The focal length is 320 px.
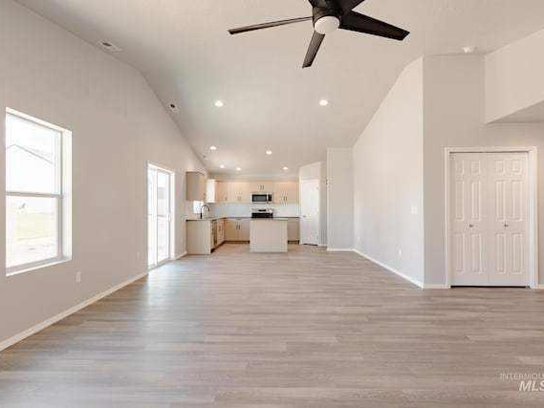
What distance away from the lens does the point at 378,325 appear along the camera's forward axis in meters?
3.21

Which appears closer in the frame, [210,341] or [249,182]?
[210,341]

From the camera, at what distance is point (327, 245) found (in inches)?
353

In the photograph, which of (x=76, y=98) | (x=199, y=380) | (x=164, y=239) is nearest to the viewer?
(x=199, y=380)

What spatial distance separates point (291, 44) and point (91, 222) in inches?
139

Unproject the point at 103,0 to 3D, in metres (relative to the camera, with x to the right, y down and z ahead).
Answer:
(-1.68, -2.03, 3.13)

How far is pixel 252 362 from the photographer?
7.95ft

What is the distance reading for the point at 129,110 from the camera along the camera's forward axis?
5007mm

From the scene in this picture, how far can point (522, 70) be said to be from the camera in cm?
415

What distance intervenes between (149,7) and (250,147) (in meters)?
5.51

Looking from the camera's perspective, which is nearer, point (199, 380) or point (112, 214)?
point (199, 380)

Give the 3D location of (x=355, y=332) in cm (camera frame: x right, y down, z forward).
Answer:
(78, 121, 301)

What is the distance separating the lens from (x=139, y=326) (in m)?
3.16

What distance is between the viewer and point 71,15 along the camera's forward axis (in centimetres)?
330

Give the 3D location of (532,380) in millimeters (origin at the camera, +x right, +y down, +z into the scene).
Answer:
(1766, 1202, 2204)

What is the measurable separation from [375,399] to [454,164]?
13.0 ft

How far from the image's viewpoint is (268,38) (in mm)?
4156

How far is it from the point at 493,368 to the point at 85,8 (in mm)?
4841

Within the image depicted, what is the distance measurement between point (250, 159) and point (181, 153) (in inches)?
99.2

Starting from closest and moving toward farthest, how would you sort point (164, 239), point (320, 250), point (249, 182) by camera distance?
point (164, 239), point (320, 250), point (249, 182)

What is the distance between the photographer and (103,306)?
3800 millimetres

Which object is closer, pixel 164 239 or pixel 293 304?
pixel 293 304

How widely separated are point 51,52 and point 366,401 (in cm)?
428
